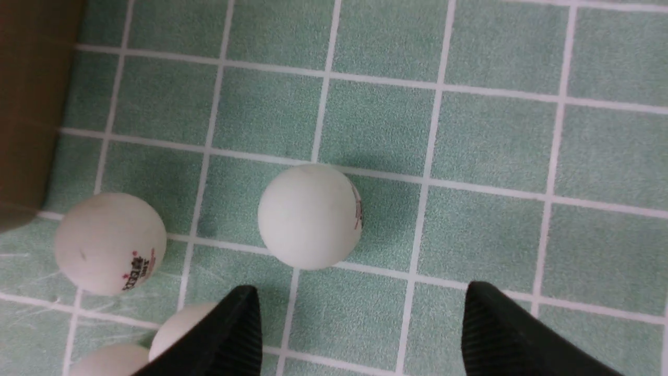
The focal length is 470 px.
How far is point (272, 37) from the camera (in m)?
0.207
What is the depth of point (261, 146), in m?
0.204
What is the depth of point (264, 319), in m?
0.199
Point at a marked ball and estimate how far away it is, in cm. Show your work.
Location: (110, 242)
Edge pixels: (77, 204), (143, 282)
Size in pixels = √((143 - 77)² + (282 - 204)²) = 102 px
Physical size ≈ 3.8 cm
Depth = focal length · physical size / size in pixels = 470 · 3.8 / 102 = 17.5 cm
